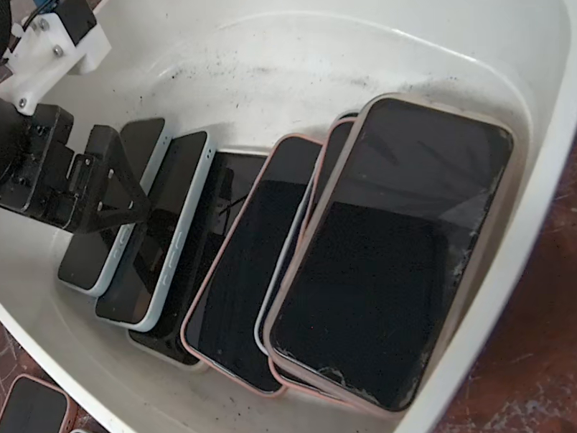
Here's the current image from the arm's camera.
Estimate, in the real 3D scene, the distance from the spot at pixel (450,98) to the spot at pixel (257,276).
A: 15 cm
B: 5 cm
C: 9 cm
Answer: A
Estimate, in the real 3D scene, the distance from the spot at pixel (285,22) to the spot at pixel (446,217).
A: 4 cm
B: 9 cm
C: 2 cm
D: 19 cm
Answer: D
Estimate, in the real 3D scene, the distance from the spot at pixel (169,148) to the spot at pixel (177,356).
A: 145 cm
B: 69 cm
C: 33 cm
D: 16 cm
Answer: D
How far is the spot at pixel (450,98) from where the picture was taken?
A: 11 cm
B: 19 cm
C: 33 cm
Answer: C
